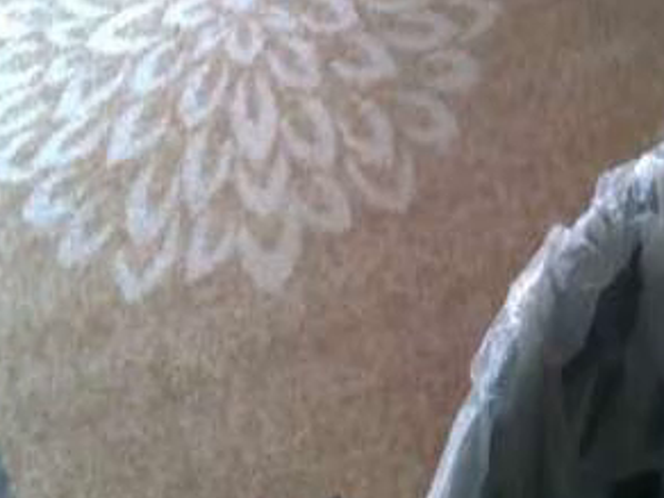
What's the z-distance of the surface at (296, 403) from the camera? Report lengths in cm. Digits only.

53.6

Check whether the distance from the camera to the surface at (203, 299) is below 100 cm. Yes or no?

Yes

Estimate how far from the lens the surface at (123, 264) is. Report lengths in cm. Digits only.

62.2

